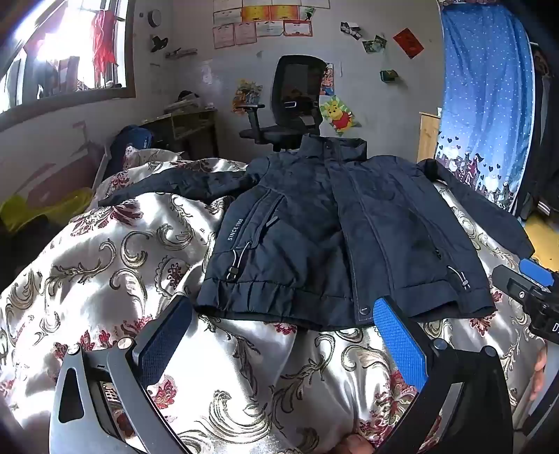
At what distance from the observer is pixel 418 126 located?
6.154 ft

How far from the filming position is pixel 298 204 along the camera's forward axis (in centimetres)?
37.9

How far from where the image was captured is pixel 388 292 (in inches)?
9.58

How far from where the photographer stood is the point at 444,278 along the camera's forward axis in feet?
0.76

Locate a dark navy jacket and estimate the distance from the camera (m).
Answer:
(325, 238), 0.305 m

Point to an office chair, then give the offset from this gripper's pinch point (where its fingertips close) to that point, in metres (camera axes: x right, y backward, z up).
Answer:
[293, 101], offset (0.080, -0.975, 0.829)

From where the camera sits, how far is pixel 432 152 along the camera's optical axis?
1221mm

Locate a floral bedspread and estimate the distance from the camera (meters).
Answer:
[115, 265], 0.218 meters

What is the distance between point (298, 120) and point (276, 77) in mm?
309

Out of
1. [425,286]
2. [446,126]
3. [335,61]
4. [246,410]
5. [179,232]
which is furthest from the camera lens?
[335,61]

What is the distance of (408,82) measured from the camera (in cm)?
158.0

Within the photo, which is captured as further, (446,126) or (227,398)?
(446,126)

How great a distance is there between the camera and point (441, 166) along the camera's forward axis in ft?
1.28

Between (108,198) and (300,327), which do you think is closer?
(300,327)

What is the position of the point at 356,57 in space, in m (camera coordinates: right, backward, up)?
(0.754, -1.484, 1.755)

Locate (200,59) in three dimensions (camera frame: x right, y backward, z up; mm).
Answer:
(-761, -1423, 1661)

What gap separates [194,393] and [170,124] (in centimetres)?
112.5

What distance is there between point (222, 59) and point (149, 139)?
4.545ft

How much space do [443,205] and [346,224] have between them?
255 mm

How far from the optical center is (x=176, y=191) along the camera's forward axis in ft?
1.41
